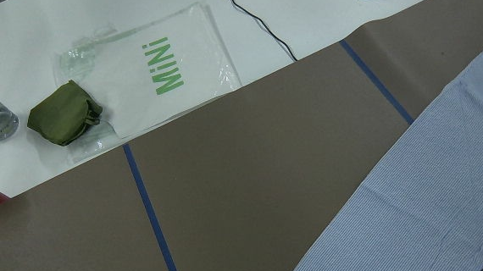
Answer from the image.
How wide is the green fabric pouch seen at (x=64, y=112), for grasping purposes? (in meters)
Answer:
0.117 m
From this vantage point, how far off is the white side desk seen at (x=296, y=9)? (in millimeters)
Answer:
871 mm
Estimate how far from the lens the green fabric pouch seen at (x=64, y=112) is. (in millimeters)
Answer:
757 mm
